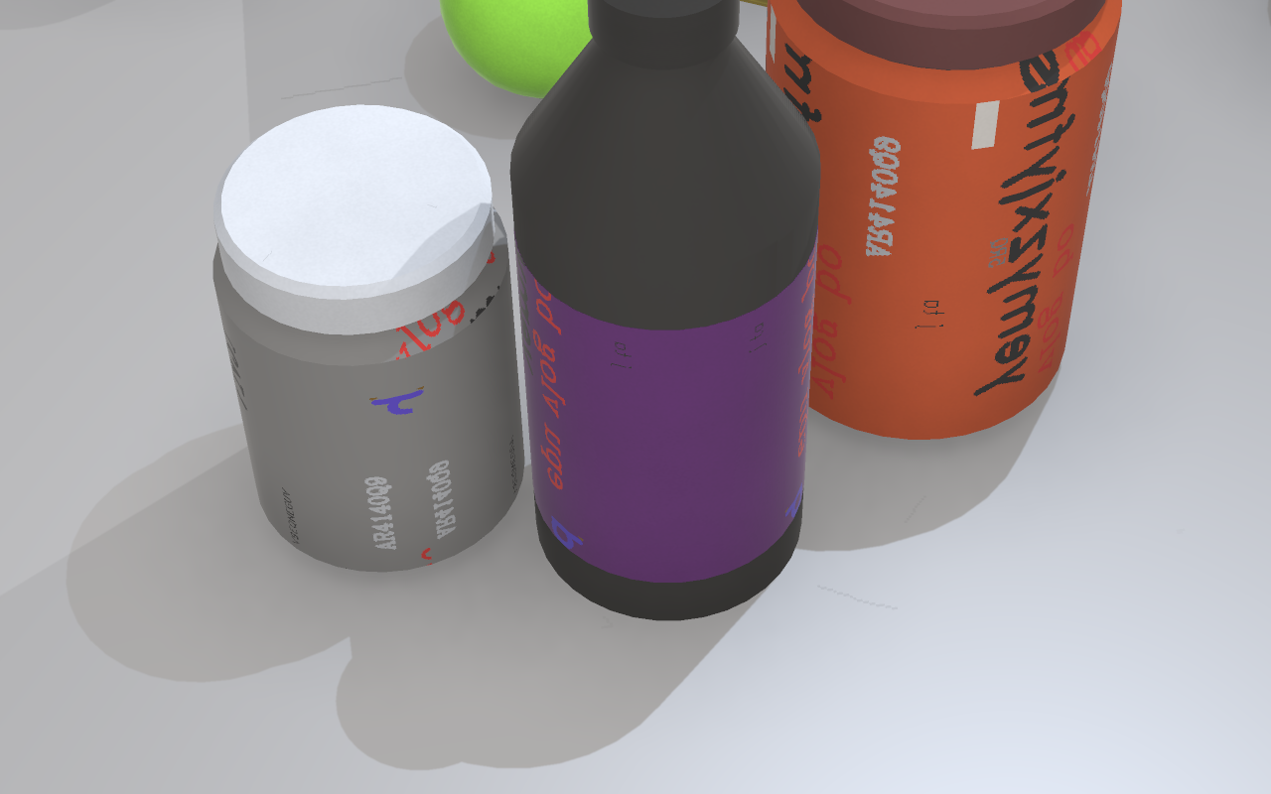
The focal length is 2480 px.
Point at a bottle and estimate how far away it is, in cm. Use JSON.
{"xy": [666, 311], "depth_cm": 50.7}
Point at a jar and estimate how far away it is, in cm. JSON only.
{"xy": [370, 335], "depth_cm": 53.6}
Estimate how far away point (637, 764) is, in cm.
56.1
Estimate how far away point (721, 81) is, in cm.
49.1
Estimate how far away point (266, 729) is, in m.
0.57
